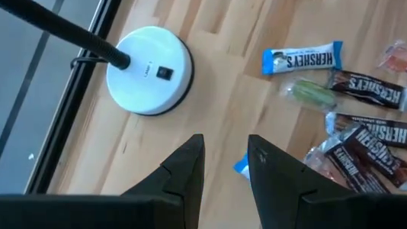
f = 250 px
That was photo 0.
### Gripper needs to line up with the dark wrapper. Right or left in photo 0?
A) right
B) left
A

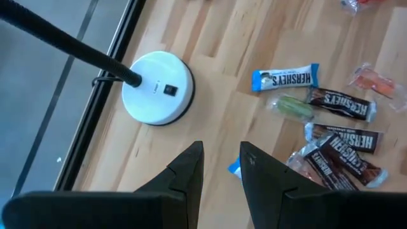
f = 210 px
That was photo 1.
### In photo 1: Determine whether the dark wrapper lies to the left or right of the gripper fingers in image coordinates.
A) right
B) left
A

